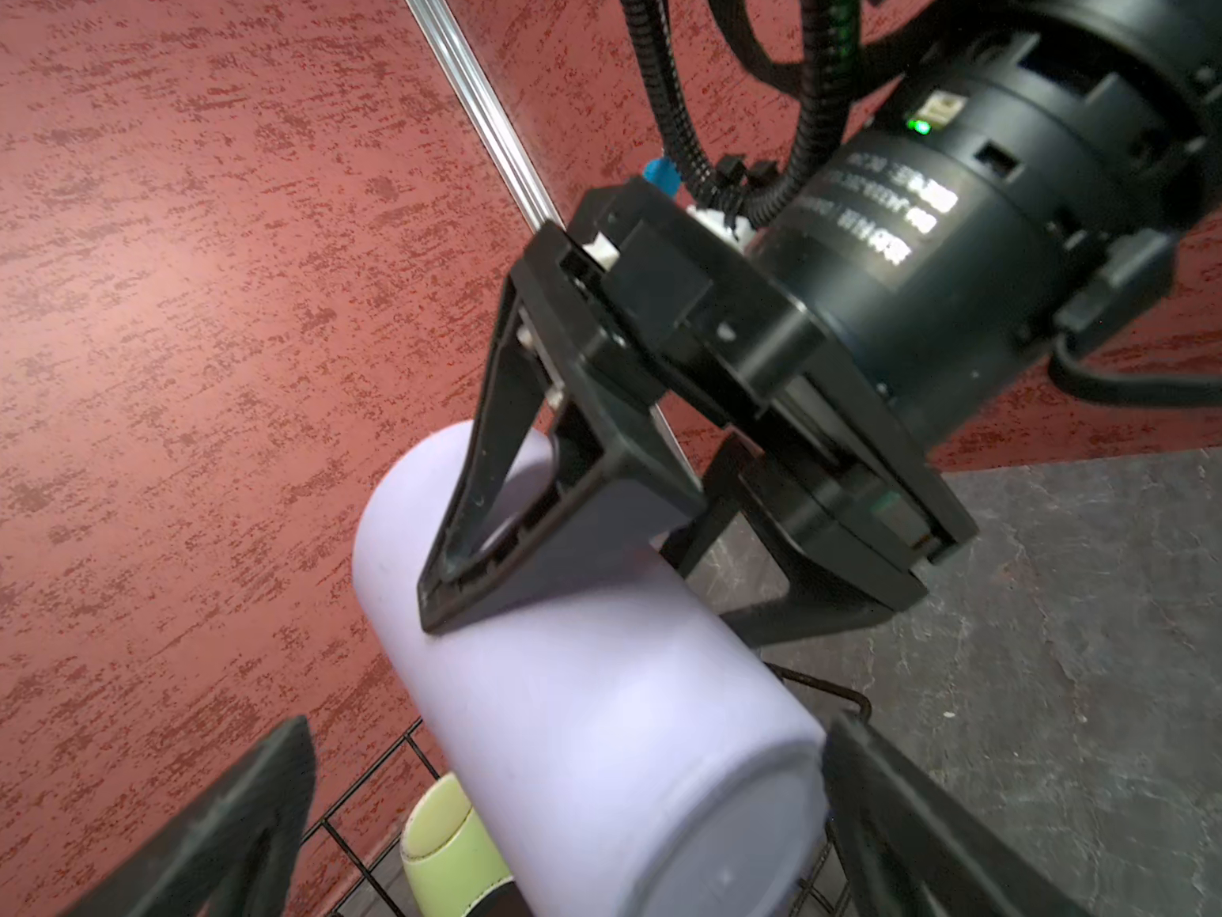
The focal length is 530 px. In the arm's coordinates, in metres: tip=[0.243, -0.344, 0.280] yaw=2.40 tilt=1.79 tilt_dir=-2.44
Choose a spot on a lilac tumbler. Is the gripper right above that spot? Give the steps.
Lilac tumbler: at (593, 709)
Spot straight below the gripper: (572, 746)
Offset right in the image ~ 0.006 m
Offset up in the image ~ 0.004 m
Image right, in the arm's axes = (cos(yaw), sin(yaw)) = (cos(2.40), sin(2.40)) = (-0.737, 0.675)
Image up, in the arm's axes = (-sin(yaw), cos(yaw)) = (-0.675, -0.737)
Move = offset right * image right + offset up * image up = 0.006 * (-0.737, 0.675) + 0.004 * (-0.675, -0.737) = (-0.007, 0.001) m
New position = tip + move = (0.243, -0.344) + (-0.007, 0.001) = (0.236, -0.343) m
Distance to move = sqrt((-0.007)**2 + 0.001**2) = 0.007 m
Lined up (within 0.02 m)? 0.007 < 0.02, so yes
